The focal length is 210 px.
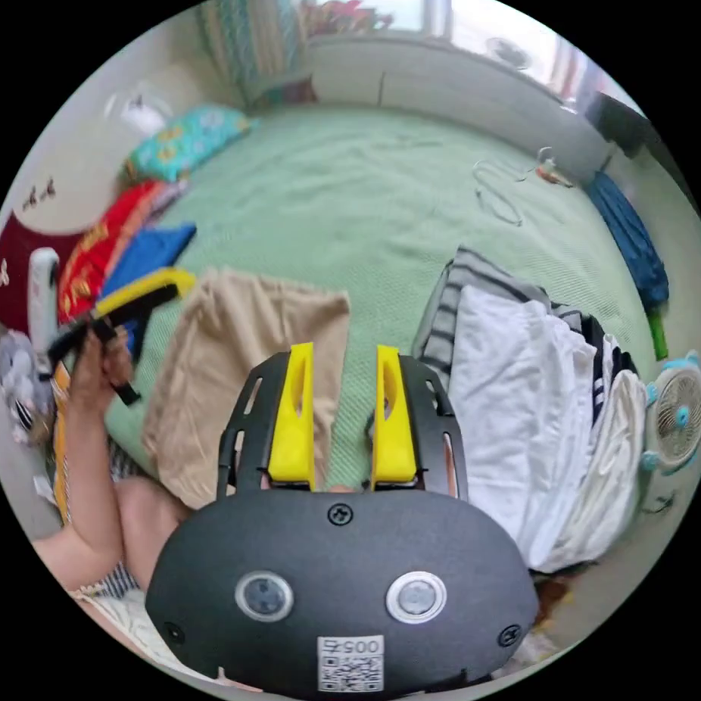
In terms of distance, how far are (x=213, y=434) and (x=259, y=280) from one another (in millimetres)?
214

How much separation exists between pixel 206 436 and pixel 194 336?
141 millimetres

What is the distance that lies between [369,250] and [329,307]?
0.110m

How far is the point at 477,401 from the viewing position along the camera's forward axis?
0.178 meters

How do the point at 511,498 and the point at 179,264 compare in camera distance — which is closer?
the point at 511,498

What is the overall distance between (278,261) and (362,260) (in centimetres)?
12.5

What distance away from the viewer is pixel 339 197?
32.7 centimetres

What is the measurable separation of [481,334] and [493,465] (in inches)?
5.31

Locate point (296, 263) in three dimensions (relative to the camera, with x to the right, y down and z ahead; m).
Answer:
(-0.079, -0.128, 0.288)

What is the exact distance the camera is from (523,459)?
0.158m

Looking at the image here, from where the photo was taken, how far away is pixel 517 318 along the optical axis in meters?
0.189

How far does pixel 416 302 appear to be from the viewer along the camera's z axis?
266 millimetres

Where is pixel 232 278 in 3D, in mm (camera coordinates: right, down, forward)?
(-170, -105, 268)

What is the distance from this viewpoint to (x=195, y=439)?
0.218 metres

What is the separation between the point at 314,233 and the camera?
0.994 feet

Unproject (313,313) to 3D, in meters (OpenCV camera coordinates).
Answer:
(-0.047, -0.047, 0.259)

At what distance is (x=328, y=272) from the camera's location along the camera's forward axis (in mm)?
282

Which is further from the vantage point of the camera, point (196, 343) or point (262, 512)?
point (196, 343)

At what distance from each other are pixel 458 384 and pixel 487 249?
0.251 meters

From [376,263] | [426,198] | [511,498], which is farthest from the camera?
[426,198]

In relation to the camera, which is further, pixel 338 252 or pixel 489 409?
pixel 338 252

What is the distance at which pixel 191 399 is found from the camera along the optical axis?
23.2cm

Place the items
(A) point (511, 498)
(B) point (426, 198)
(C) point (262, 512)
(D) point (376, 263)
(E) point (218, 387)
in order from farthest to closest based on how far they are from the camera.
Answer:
(B) point (426, 198), (D) point (376, 263), (E) point (218, 387), (A) point (511, 498), (C) point (262, 512)
